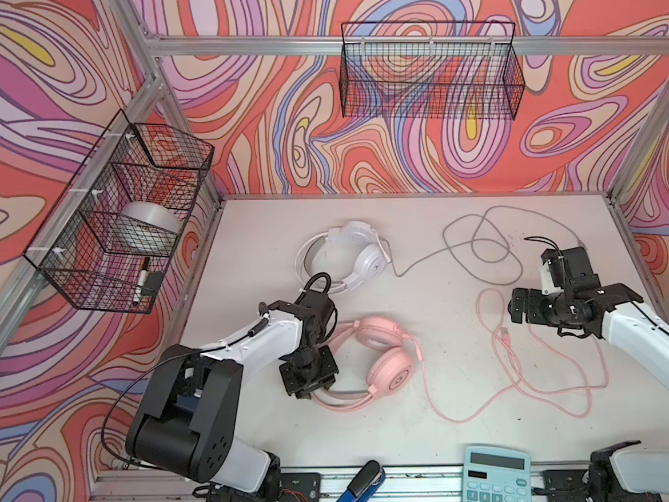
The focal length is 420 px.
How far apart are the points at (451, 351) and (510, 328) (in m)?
0.153
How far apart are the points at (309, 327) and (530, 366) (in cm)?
50.6
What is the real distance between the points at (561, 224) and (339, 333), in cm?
68.5
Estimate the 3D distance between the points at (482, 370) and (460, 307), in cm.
15.8
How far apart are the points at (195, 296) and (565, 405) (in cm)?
87.5
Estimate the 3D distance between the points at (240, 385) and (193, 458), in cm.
8.0
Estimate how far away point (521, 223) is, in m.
1.181
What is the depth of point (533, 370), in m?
0.904
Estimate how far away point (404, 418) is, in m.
0.834
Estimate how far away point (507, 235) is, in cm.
114.9
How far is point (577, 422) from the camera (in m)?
0.835
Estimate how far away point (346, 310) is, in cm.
99.9
